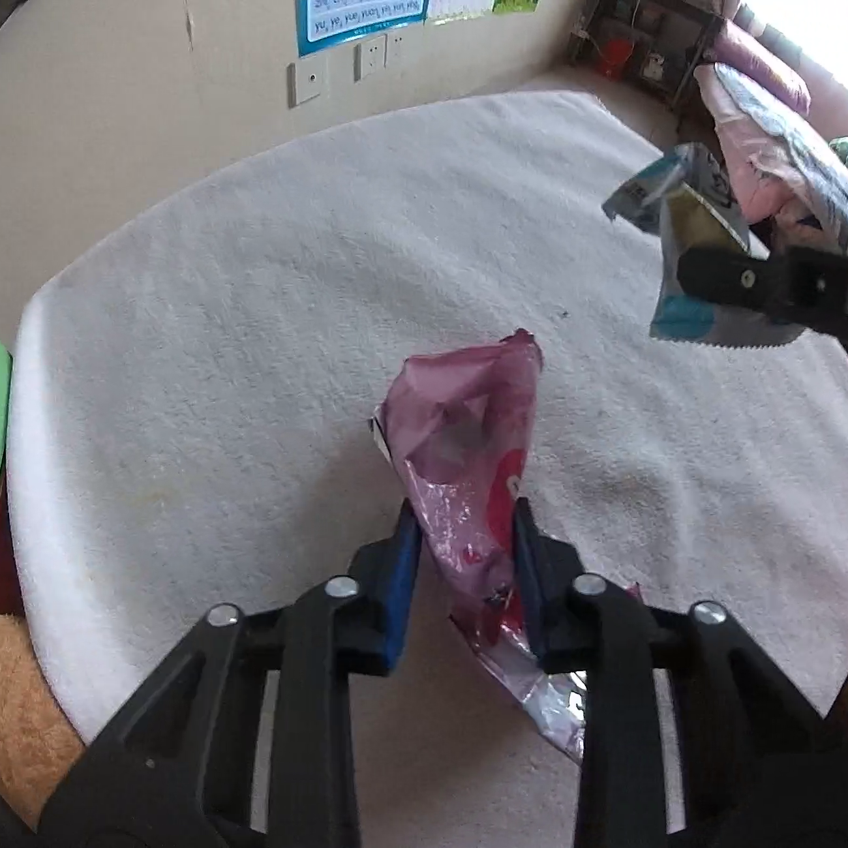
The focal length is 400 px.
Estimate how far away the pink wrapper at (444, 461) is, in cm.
12.6
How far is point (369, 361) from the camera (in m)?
0.162
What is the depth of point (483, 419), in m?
0.130
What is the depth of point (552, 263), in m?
0.203
